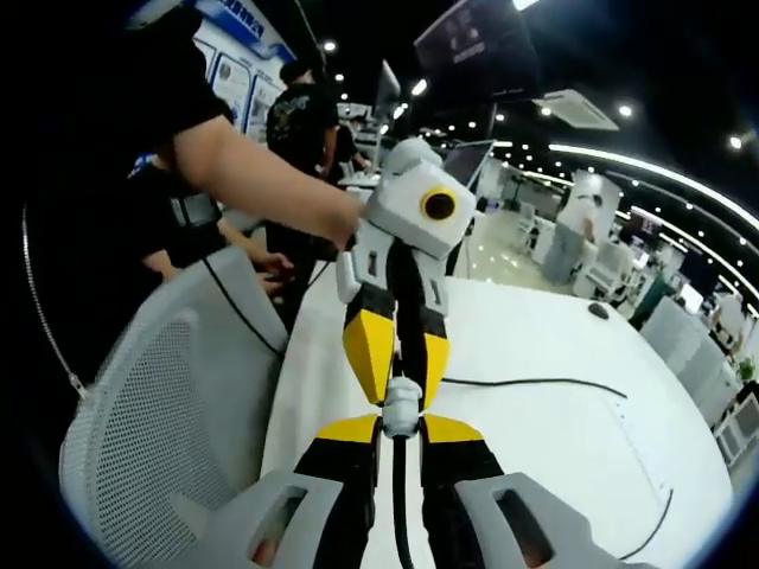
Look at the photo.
Judging by the image, how wide do you think the gland is? (in cm) Just the number. 1.6
